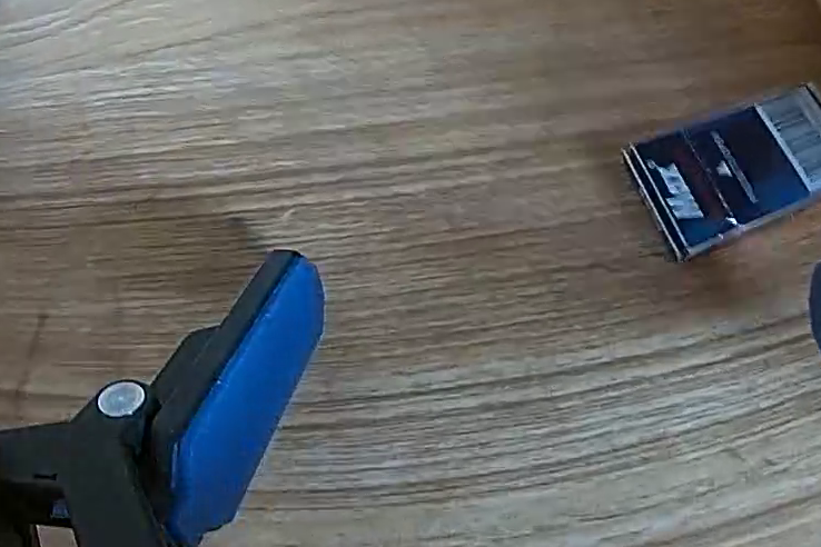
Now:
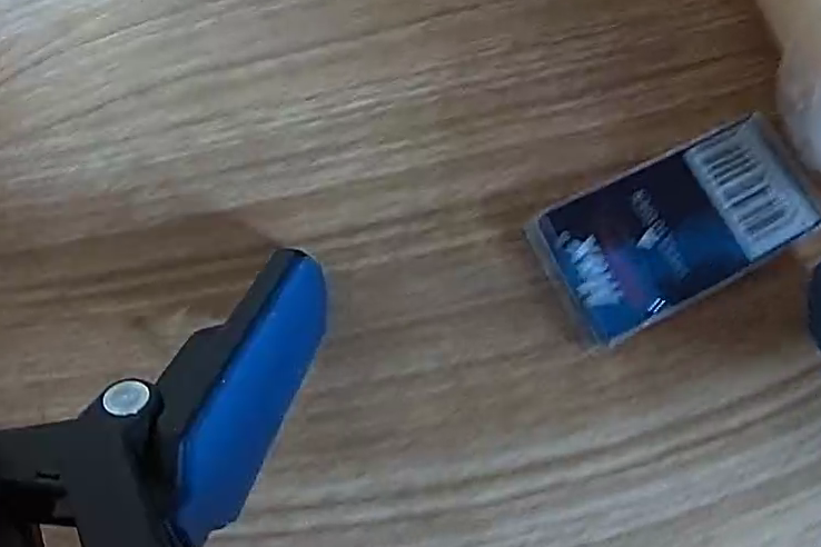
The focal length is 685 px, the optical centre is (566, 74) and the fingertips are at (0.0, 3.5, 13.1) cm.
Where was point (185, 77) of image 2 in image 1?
[296, 19]
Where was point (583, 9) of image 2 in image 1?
out of view
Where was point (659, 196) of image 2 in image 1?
[731, 141]
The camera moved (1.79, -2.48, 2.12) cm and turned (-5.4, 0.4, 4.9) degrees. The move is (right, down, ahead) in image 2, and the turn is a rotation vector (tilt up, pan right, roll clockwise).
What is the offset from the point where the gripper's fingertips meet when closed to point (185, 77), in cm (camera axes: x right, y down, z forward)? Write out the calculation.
In image 1: (296, 19)
Lens distortion: large, but it has little effect on this depth
With the camera's turn undone = (296, 19) rotated by (5.4, -0.4, -4.9) degrees = (281, -23)
Parallax in y = -23 - 77 = -100 px
Pixels from centre = -23 - 74 = -97 px
Depth = (focal length · move down - pixels from centre · move ahead) / parallax = (685 · (-2.48) - (-97) · 2.12) / (-100) = (-1698.8 - (-205.64)) / (-100) = -1493.16 / (-100) = 14.9 cm
Right of the camera ≈ -9.3 cm
Down from the camera ≈ 0.1 cm
From the fingertips = (right, down, depth) - fingertips = (-9.3, 0.1, 14.9) - (0.0, 3.5, 13.1) = (-9.3, -3.4, 1.8) cm
Between the fingers? no
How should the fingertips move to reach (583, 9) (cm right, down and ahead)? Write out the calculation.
In image 1: out of view, so can't triangulate
Depth ≈ 15.5 cm
Right of the camera = (x - centre x) · depth / focal length = (583 - 566) · 15.5 / 685 = 0.4 cm
Down from the camera = (y - centre y) · depth / focal length = (9 - 74) · 15.5 / 685 = -1.5 cm
From the fingertips = (right, down, depth) - fingertips = (0.4, -1.5, 15.5) - (0.0, 3.5, 13.1) = (0.4, -5.0, 2.4) cm
Between the fingers? no
